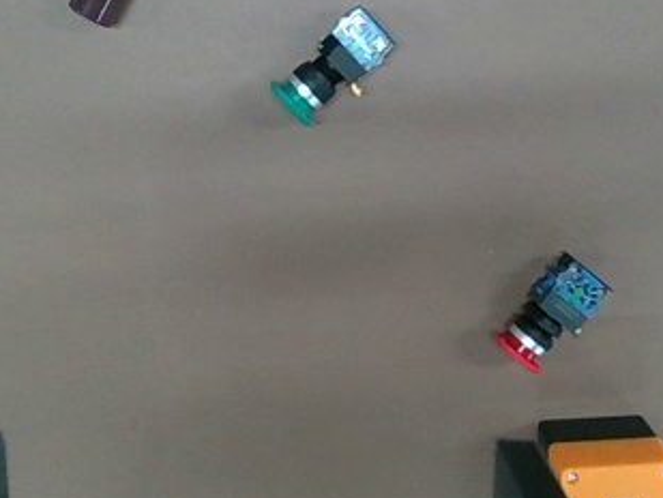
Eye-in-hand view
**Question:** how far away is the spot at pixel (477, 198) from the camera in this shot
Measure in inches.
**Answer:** 22

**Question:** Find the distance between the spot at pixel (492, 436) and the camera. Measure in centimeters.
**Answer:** 62

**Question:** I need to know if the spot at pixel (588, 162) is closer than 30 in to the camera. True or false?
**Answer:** True.

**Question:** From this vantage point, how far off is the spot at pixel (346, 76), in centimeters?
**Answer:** 52

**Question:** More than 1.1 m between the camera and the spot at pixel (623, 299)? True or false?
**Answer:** False.

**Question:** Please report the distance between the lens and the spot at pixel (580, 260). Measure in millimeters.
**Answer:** 576

